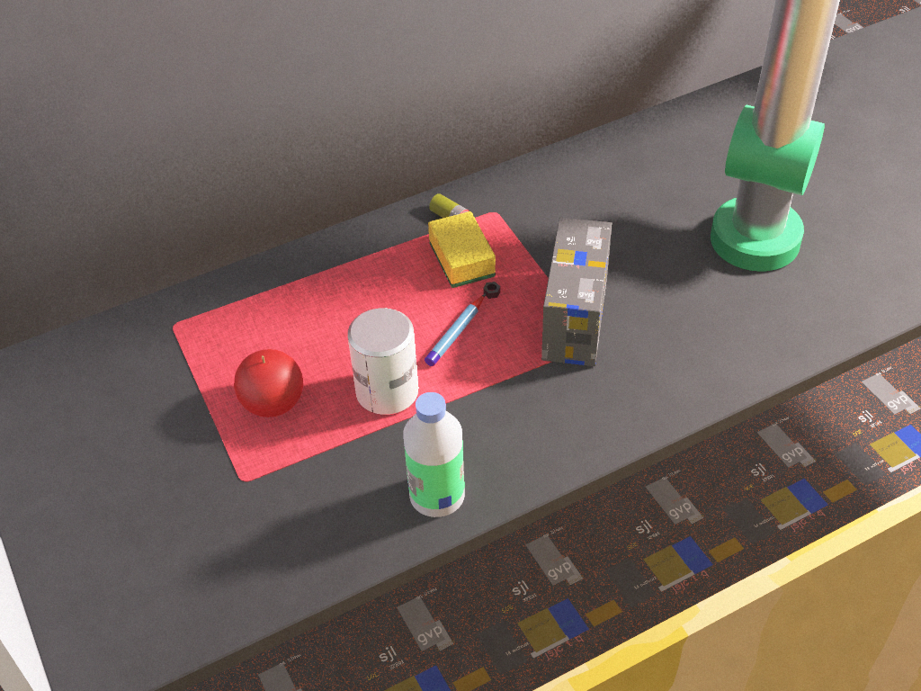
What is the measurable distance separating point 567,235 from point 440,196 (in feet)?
0.77

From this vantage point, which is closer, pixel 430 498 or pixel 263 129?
pixel 430 498

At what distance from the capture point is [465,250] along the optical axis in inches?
59.68

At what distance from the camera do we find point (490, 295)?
4.942 ft

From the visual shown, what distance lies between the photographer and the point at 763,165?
1.42 metres

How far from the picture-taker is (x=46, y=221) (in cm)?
165.5

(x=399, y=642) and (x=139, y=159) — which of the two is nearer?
(x=139, y=159)

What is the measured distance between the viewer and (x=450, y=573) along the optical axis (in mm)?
2314

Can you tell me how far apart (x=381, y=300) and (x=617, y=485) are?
42.28 inches

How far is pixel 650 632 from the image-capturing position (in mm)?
951

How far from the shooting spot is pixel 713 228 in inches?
60.88

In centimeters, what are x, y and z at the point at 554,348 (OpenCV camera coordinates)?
(11.2, 0.4, 141.9)

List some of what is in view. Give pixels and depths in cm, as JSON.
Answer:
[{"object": "nut", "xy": [492, 286], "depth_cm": 151.7}, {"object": "battery", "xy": [445, 206], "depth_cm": 159.3}]

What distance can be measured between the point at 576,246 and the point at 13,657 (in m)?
0.77

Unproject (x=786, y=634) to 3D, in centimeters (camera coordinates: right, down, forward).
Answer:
(29.1, 25.8, 106.6)

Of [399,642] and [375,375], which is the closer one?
[375,375]

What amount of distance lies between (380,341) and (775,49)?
0.55 metres

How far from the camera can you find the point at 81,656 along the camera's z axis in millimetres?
1197
